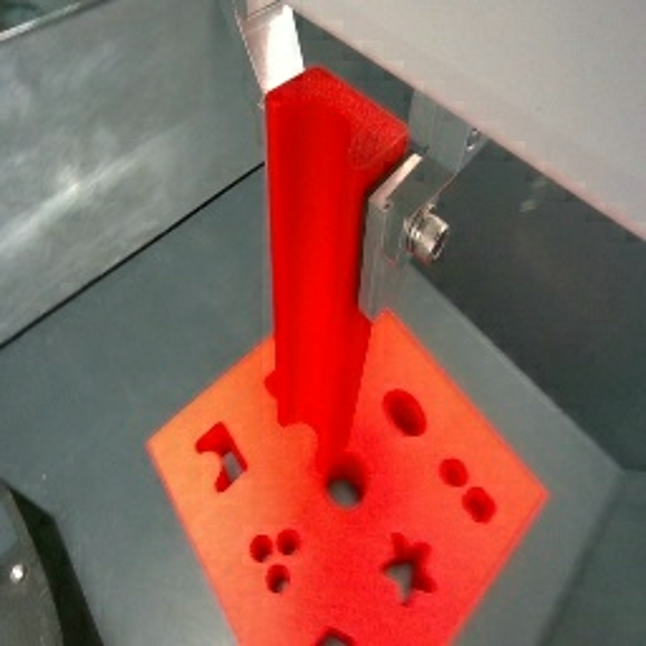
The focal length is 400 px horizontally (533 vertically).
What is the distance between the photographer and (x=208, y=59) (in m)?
0.51

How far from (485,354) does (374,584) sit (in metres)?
0.23

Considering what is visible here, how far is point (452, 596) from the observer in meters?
0.28

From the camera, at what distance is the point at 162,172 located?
0.49m

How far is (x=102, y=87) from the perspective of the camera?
455mm

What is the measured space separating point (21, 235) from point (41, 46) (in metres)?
0.16

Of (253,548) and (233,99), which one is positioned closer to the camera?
(253,548)

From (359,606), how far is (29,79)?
19.99 inches

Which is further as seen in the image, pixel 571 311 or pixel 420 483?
pixel 571 311

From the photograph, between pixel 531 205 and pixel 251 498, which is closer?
pixel 251 498

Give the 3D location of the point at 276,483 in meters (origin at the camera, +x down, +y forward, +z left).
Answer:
(0.094, 0.309, 0.031)

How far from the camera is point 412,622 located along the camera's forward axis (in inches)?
10.54

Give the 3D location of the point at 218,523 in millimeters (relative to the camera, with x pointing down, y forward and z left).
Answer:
(113, 295, 73)

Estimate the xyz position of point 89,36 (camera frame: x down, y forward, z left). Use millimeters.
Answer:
(-247, 448, 260)

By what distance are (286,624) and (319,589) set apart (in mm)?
28

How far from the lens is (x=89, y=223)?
0.45 meters

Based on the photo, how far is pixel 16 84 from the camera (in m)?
0.42

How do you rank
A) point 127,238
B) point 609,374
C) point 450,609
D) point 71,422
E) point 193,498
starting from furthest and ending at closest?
1. point 127,238
2. point 71,422
3. point 609,374
4. point 193,498
5. point 450,609

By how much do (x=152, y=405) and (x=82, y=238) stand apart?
18.0 cm

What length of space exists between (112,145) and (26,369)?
211 mm

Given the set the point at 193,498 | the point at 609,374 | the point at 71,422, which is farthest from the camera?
the point at 71,422

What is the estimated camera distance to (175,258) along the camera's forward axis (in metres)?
0.48

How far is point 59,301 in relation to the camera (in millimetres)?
440
